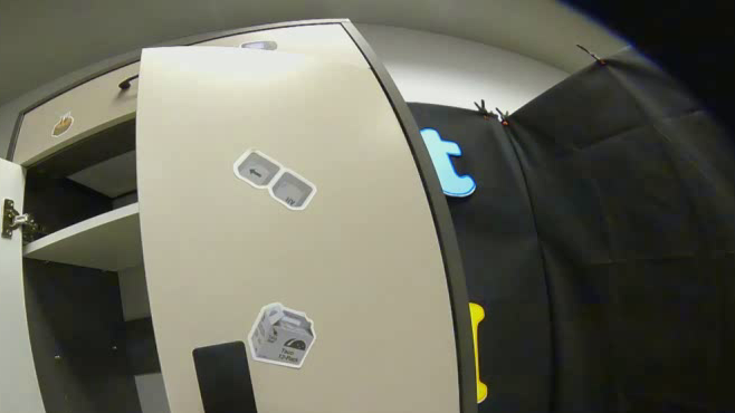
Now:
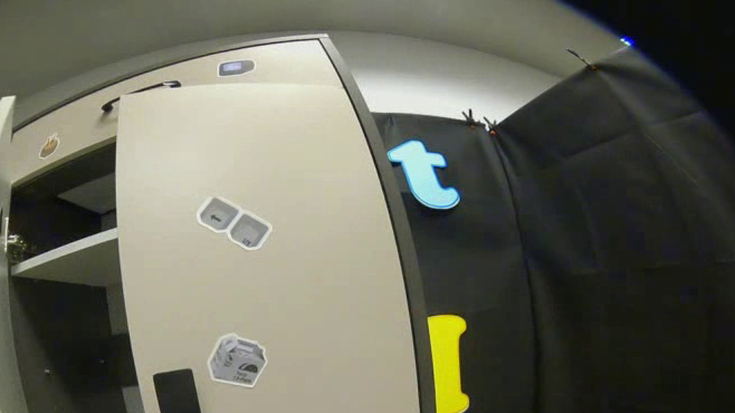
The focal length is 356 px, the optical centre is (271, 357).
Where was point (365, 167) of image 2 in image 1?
[401, 137]
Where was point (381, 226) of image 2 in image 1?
[419, 196]
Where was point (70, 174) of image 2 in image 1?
[84, 153]
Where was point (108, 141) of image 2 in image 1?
[126, 116]
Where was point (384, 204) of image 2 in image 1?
[418, 176]
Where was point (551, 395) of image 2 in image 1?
[568, 386]
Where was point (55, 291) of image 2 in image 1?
[66, 275]
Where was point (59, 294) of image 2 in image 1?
[71, 277]
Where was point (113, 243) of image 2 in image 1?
[133, 218]
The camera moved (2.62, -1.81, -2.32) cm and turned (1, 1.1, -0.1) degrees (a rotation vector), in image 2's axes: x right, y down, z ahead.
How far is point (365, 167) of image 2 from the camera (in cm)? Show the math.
Same point in image 1: (401, 137)
Lens distortion: too large to triangulate
Estimated depth ≈ 31.2 cm
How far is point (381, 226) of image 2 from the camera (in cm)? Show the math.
Same point in image 1: (419, 196)
Lens distortion: too large to triangulate
Estimated depth ≈ 31.7 cm
